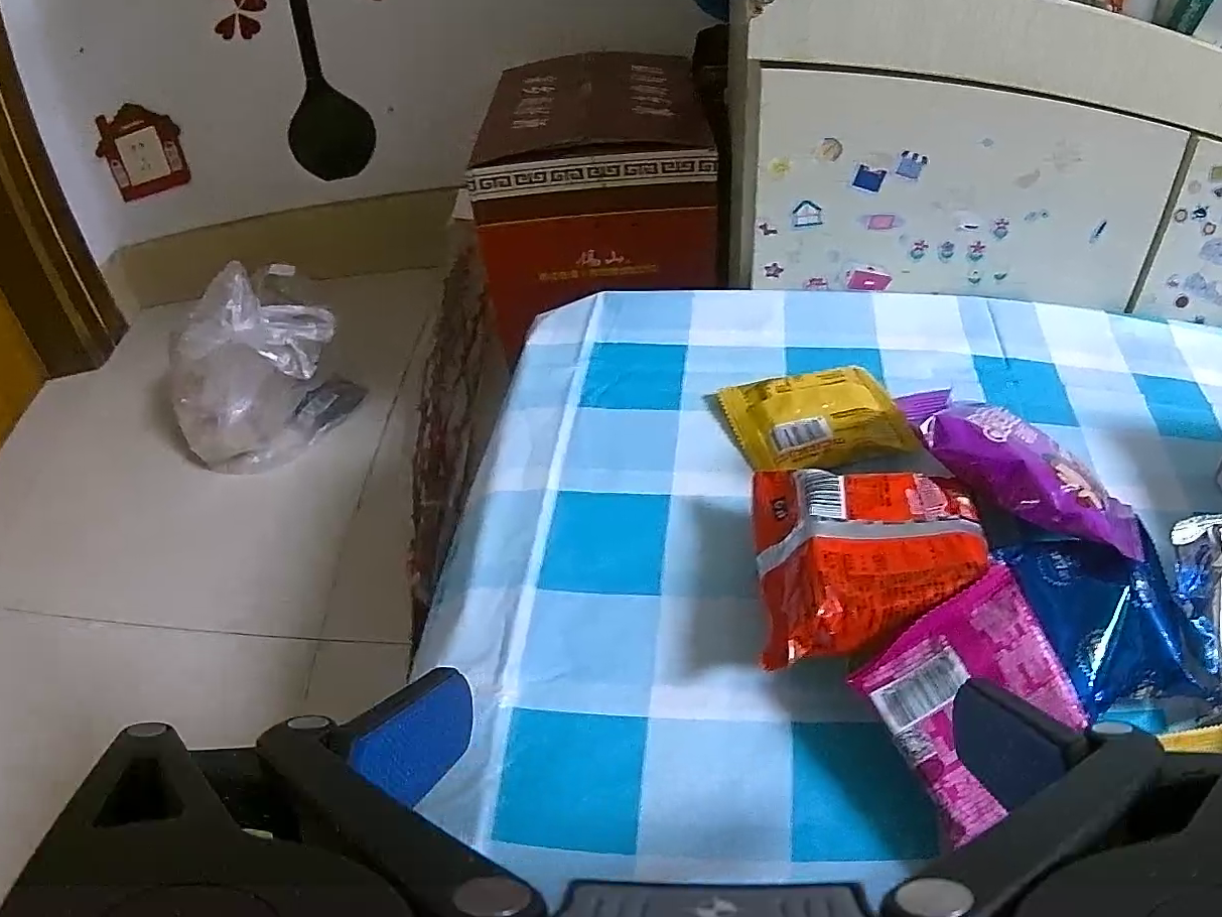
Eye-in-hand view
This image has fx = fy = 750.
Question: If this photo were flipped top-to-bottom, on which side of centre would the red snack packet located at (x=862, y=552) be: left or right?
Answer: right

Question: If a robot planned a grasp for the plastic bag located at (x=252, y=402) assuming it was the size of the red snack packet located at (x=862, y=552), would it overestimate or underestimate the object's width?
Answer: underestimate

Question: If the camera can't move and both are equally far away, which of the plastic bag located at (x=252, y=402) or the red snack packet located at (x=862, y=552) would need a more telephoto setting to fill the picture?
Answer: the red snack packet

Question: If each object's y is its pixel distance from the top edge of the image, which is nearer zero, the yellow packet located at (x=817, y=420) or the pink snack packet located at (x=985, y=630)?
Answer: the yellow packet

